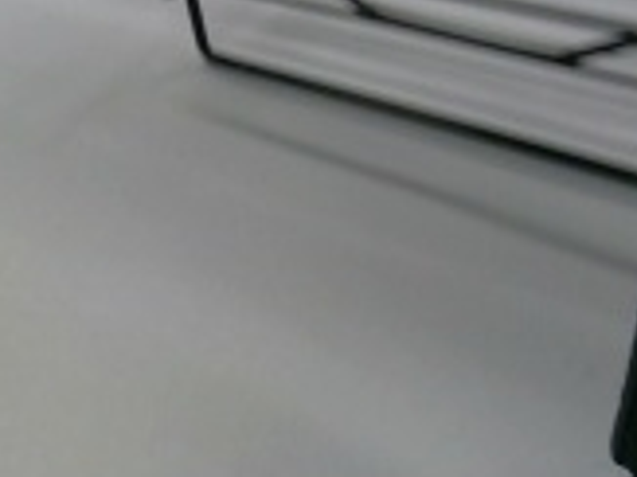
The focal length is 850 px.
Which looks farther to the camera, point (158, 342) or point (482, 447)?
point (158, 342)

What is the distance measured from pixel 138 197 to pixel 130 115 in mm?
40

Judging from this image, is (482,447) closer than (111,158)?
Yes

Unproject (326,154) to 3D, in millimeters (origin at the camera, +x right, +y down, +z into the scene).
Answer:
(1, -25, 260)

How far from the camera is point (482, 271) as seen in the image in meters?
0.227

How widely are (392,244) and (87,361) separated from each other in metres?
0.086

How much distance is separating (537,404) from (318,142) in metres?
0.102

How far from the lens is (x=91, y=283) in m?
0.232

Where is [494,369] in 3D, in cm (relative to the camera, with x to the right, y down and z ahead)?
(3.8, 3.0, 20.8)

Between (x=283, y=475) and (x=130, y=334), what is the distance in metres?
0.056

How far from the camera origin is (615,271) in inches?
8.86

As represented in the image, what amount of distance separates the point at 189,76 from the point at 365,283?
109mm

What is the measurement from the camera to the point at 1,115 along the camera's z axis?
0.942ft

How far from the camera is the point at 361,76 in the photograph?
0.284m

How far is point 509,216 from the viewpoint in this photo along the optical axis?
9.40 inches

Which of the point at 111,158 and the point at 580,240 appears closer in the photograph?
the point at 580,240

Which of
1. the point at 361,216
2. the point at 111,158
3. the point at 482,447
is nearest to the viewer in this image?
the point at 482,447

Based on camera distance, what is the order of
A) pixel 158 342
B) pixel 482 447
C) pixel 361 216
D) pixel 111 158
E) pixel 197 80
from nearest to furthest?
1. pixel 482 447
2. pixel 158 342
3. pixel 361 216
4. pixel 111 158
5. pixel 197 80

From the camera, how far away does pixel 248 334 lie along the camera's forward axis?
8.59 inches

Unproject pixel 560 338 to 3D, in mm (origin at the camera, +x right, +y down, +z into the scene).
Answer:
(54, 23, 213)

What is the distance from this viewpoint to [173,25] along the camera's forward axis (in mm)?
314

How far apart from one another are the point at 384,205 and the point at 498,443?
0.075 meters

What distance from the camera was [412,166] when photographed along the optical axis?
0.254 meters
